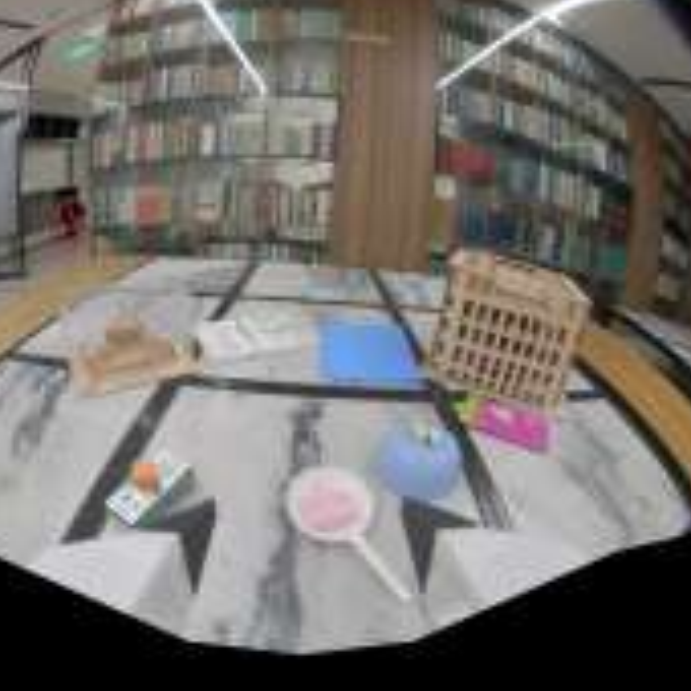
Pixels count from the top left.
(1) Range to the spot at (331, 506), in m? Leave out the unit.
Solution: 0.41
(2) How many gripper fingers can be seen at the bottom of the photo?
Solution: Two gripper fingers can be seen.
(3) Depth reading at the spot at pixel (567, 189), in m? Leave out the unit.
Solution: 2.30
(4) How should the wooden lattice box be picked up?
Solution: Grip it gently by its sturdy outer edges, since the thin slats could snap if squeezed.
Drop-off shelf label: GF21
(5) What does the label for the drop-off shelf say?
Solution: The drop-off shelf label says GF21.
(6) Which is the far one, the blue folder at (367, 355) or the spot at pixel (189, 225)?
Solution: spot at pixel (189, 225)
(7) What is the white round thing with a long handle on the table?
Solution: It looks like a small toy frying pan with a pink item in it.
